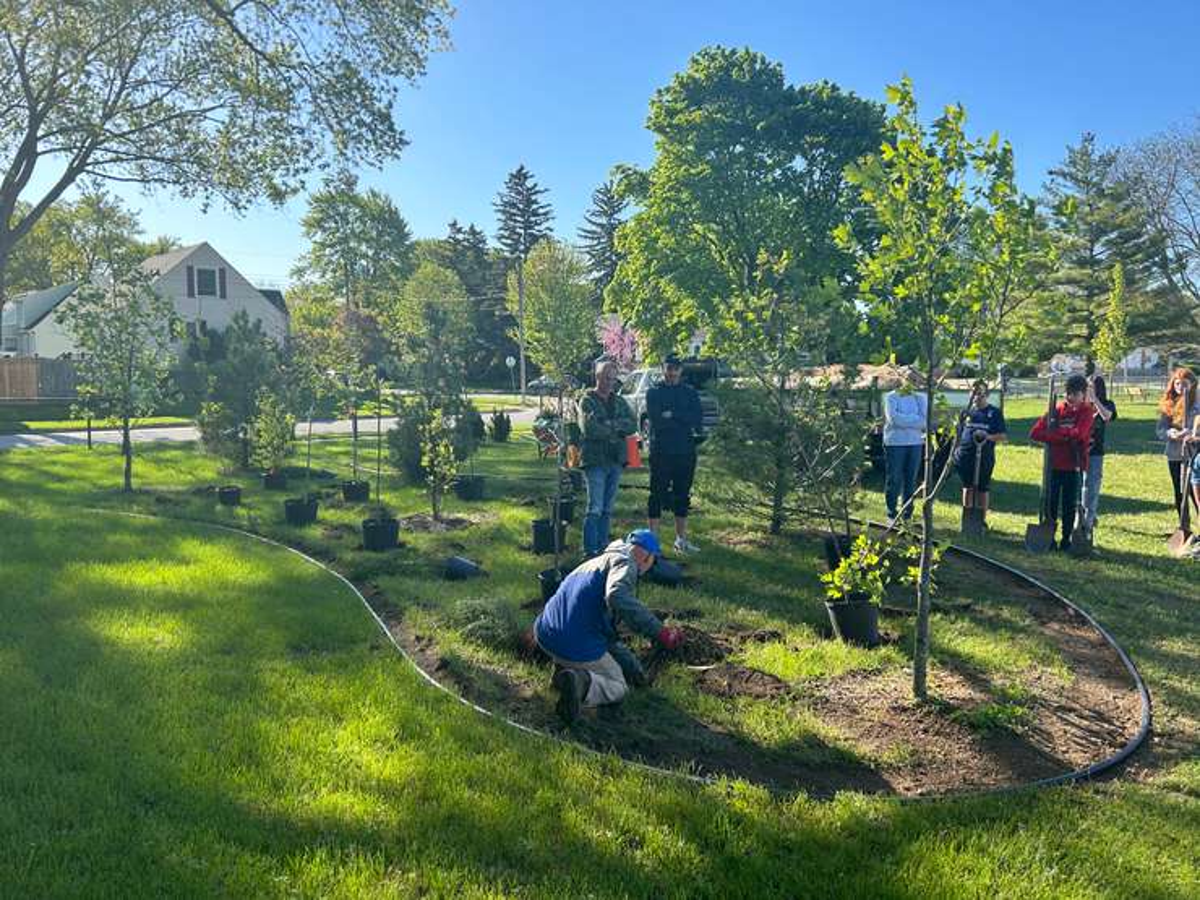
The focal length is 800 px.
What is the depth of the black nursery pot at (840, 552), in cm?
664.1
